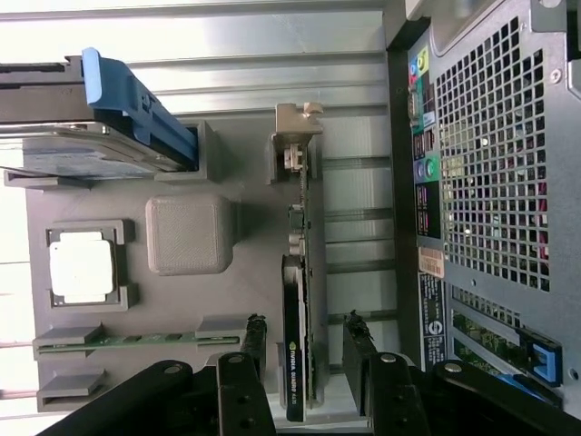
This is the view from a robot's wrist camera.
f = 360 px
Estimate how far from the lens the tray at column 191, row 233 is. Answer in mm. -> Roughly 125 millimeters from the viewpoint.
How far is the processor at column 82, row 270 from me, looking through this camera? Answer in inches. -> It's 9.7 inches away.
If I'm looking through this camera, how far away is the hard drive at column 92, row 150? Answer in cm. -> It's about 15.0 centimeters away.
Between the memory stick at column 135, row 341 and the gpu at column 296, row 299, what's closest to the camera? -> The gpu is in front.
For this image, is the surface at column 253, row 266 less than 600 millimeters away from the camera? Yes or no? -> yes
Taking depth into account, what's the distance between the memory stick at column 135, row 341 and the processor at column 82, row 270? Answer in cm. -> Somewhere around 6.2 centimeters.
